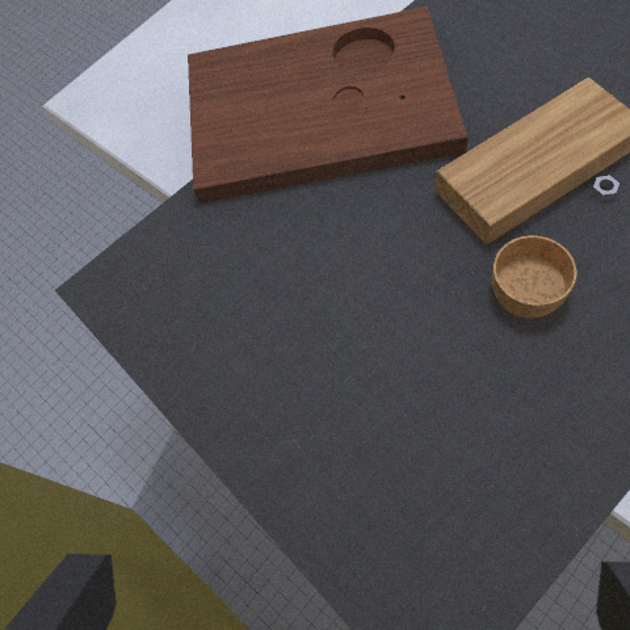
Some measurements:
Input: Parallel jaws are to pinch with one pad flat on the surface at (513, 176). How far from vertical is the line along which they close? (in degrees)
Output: 0
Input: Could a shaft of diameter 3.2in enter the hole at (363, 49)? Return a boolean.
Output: False
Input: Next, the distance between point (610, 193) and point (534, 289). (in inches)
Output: 3.8
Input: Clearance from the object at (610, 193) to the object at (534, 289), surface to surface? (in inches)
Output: 2.5
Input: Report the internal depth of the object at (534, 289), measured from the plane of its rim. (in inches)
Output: 0.8
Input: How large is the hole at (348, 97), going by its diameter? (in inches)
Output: 0.9
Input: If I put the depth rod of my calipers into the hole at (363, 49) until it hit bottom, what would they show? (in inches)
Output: 0.5
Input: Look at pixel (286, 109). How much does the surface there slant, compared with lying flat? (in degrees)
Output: 0
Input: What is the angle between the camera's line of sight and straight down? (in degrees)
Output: 27
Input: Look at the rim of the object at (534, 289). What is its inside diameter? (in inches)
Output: 1.9
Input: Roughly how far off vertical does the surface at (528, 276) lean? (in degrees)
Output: 90
